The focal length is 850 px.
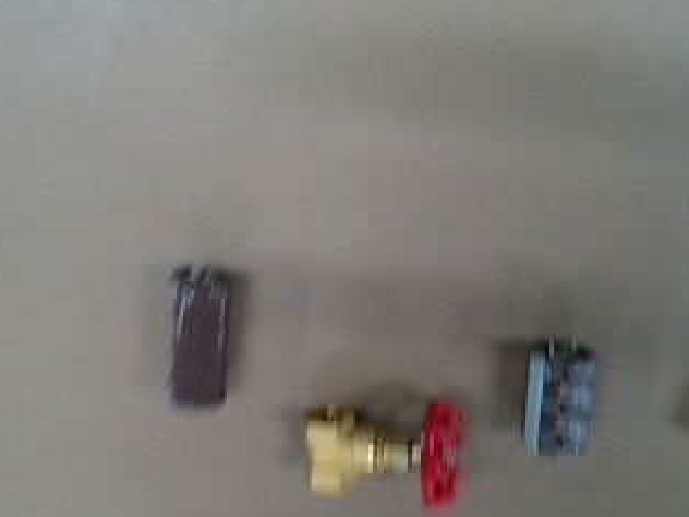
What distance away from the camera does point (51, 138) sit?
37.5cm

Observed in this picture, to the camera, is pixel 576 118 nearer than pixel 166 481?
Yes

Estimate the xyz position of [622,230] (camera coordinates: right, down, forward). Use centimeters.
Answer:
(12.5, -1.2, 39.1)

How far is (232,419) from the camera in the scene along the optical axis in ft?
1.35

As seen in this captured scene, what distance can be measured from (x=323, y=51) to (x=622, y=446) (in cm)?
23.7

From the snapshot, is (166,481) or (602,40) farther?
(166,481)

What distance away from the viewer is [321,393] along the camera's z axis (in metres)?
0.41

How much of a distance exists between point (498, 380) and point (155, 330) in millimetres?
166

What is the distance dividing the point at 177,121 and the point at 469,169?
0.432 ft

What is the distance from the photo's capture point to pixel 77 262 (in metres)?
0.39

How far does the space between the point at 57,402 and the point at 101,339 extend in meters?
0.04

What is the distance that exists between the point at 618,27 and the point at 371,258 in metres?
0.14

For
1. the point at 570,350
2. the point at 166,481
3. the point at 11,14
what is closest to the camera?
the point at 11,14

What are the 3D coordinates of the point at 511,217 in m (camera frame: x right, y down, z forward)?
(0.075, -0.018, 0.388)

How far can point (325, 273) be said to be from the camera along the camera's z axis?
394mm

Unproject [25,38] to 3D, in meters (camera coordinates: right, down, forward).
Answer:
(-0.140, -0.096, 0.364)

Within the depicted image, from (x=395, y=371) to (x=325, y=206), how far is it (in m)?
0.09

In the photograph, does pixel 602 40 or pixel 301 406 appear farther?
pixel 301 406

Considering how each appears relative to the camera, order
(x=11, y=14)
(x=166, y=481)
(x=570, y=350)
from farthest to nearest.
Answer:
1. (x=166, y=481)
2. (x=570, y=350)
3. (x=11, y=14)

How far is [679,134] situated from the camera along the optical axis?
380mm

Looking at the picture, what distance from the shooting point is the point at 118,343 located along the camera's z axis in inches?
15.78

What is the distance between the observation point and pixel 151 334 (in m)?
0.40

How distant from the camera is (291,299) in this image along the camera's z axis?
39.7 centimetres
